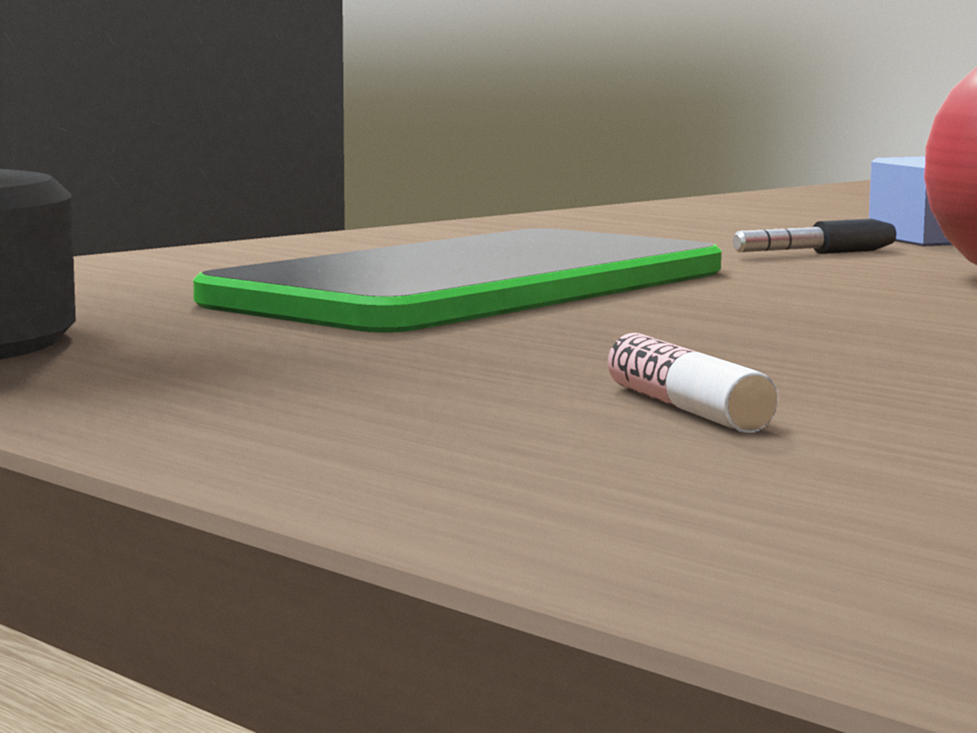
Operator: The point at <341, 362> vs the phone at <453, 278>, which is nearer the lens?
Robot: The point at <341, 362>, by the look of it.
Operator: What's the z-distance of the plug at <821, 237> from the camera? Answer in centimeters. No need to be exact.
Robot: 56 cm from the camera.
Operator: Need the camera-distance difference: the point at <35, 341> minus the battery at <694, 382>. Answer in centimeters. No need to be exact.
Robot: By about 6 cm.
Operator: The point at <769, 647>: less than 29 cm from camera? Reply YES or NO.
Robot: YES
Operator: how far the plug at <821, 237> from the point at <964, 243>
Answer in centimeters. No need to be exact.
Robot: My estimate is 8 cm.
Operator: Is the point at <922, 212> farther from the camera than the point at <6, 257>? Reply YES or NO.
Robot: YES
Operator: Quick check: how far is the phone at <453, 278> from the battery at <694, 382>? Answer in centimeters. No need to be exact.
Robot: Straight line: 13 cm.
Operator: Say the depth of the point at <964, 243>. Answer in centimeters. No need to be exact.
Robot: The camera is 49 cm from the point at <964, 243>.
